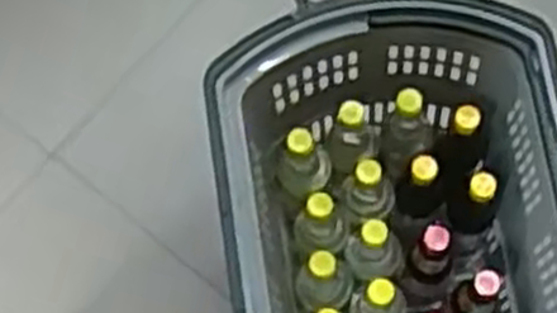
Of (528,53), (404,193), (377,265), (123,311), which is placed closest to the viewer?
(528,53)

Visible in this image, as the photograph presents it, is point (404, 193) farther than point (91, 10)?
No

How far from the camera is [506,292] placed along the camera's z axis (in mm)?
1210

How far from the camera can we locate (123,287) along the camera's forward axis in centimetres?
150.3

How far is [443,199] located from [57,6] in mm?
693

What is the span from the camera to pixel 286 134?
1175mm

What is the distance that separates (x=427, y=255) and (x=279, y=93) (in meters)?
0.284

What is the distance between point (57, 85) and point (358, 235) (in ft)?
2.144

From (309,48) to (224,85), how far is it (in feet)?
0.326

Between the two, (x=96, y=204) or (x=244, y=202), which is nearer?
(x=244, y=202)

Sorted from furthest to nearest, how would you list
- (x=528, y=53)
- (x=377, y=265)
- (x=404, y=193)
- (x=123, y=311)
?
(x=123, y=311)
(x=404, y=193)
(x=377, y=265)
(x=528, y=53)

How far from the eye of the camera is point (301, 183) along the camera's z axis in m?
1.262

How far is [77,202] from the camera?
5.066 ft

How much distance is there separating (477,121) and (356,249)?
20.9 cm

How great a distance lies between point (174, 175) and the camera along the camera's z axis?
4.905 ft

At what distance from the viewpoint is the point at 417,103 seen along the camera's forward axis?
1.162 meters

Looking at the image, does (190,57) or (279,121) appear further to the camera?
(190,57)

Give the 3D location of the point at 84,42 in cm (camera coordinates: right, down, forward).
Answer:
(-30.1, -17.7, 163.0)

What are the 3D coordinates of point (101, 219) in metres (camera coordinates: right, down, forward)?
(-0.258, 0.094, 1.523)

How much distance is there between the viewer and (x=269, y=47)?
1105 mm

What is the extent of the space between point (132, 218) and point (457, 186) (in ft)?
1.608

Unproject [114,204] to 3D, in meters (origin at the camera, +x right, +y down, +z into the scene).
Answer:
(-0.240, 0.071, 1.521)

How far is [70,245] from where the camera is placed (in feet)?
5.043
